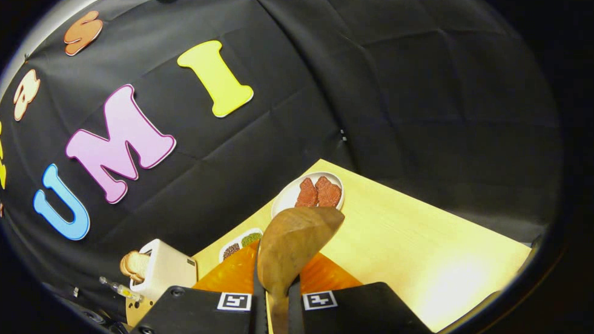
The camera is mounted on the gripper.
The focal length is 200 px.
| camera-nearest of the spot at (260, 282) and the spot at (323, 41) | the spot at (260, 282) |
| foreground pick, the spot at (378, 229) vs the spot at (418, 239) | the spot at (418, 239) |
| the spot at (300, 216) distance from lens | 85 mm |
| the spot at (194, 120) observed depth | 552 mm |
